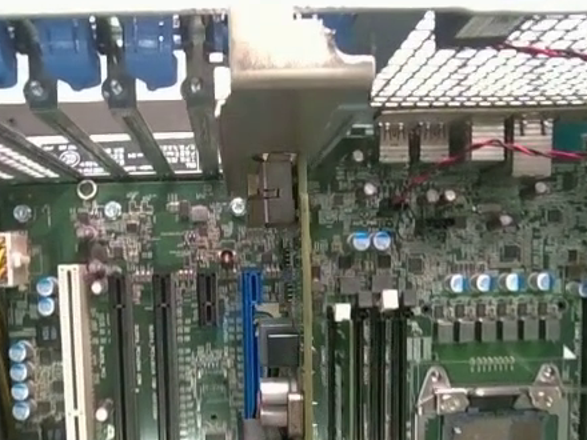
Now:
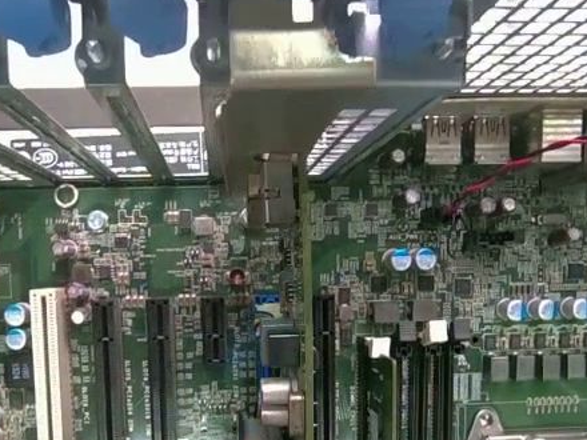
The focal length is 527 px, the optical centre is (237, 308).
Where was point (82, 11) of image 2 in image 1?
[107, 59]
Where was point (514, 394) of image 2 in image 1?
[458, 354]
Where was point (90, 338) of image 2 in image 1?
[106, 306]
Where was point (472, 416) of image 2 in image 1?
[424, 373]
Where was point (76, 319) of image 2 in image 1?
[95, 289]
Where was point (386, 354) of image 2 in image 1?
[347, 317]
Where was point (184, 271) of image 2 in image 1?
[183, 251]
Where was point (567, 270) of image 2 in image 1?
[503, 250]
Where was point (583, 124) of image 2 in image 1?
[505, 130]
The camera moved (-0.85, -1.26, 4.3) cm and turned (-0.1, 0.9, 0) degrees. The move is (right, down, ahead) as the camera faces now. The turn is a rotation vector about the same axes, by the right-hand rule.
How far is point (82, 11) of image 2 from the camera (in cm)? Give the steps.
Same point in image 1: (107, 59)
Lens distortion: small
With the camera's turn undone = (107, 59) rotated by (0.1, -0.9, 0) degrees = (98, 57)
Disparity in y = 57 - 11 = 46 px
Pixels from centre = 57 - 308 = -251 px
Depth = (focal length * move down - pixels from centre * move ahead) / disparity = (527 * (-1.26) - (-251) * 4.3) / 46 = (-664.02 - (-1079.3)) / 46 = 415.28 / 46 = 9.0 cm
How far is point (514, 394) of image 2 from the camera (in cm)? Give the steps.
Same point in image 1: (458, 354)
Lens distortion: small
With the camera's turn undone = (458, 354) rotated by (0.1, -0.9, 0) degrees = (448, 353)
Disparity in x = 448 - 514 = -66 px
Pixels from centre = 448 - 237 = 211 px
Depth = (focal length * move right - pixels from centre * move ahead) / disparity = (527 * (-0.85) - 211 * 4.3) / (-66) = (-447.95 - 907.3) / (-66) = -1355.25 / (-66) = 20.5 cm
